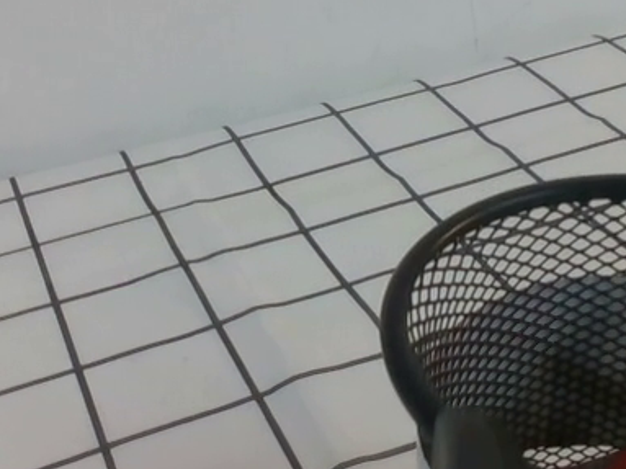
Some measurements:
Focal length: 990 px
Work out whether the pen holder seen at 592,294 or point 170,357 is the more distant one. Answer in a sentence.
Point 170,357 sits farther back.

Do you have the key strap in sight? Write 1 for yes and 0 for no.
0

